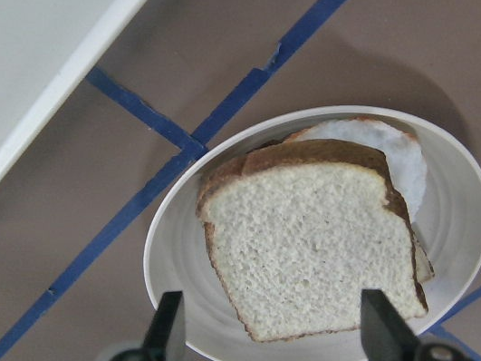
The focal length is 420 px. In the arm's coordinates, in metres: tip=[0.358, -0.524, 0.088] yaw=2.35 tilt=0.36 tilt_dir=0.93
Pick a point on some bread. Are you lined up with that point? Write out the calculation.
Bread: pixel (305, 219)
Where the gripper would land: (258, 231)
Gap right in the image ~ 0.022 m
Gap up in the image ~ 0.008 m
Image right, in the arm's axes = (cos(yaw), sin(yaw)) = (cos(2.35), sin(2.35)) = (-0.703, 0.711)
Image up, in the arm's axes = (-sin(yaw), cos(yaw)) = (-0.711, -0.703)
Move = gap right * image right + gap up * image up = 0.022 * (-0.703, 0.711) + 0.008 * (-0.711, -0.703) = (-0.021, 0.010) m
Goal = tip + move = (0.358, -0.524) + (-0.021, 0.010) = (0.337, -0.514) m
Length of the move = sqrt((-0.021)**2 + 0.010**2) = 0.023 m
Lined up (within 0.02 m)? 0.023 >= 0.02, so no
